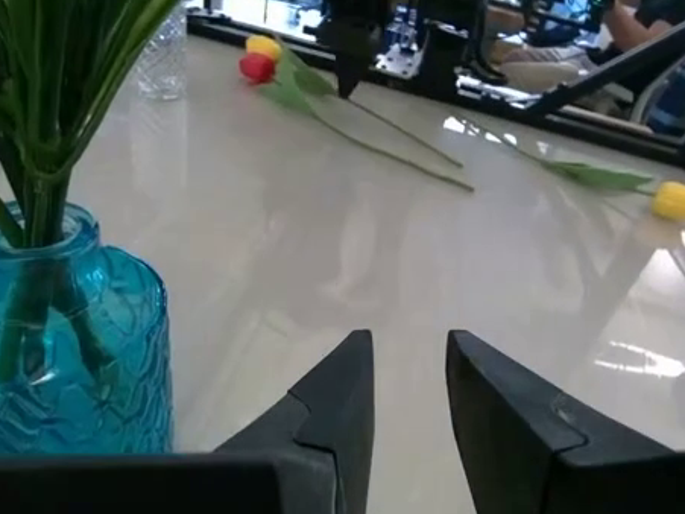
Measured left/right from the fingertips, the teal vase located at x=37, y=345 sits 9.1 centimeters left.
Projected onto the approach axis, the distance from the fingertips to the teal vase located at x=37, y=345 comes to 1.0 centimeters.
